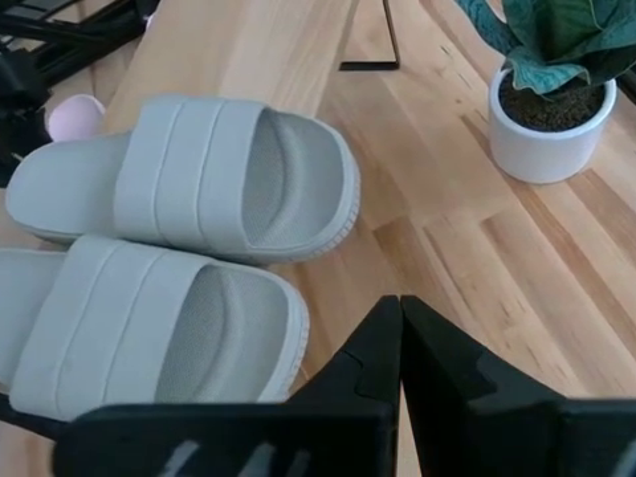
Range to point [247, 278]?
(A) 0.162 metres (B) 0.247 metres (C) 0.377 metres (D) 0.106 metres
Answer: (B)
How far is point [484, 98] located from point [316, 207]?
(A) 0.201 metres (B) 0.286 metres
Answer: (B)
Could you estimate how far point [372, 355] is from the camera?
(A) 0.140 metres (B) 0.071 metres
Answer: (B)
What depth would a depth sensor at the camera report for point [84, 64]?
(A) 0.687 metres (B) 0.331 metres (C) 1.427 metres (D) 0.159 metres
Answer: (A)
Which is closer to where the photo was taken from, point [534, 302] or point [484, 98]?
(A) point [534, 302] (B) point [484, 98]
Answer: (A)
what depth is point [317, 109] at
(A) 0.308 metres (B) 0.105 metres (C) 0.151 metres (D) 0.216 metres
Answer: (A)
